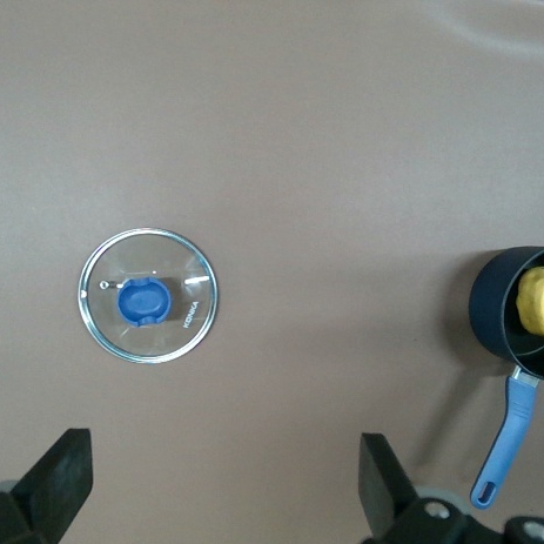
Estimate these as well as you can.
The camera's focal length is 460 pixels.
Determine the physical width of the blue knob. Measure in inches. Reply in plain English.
roughly 2.5 inches
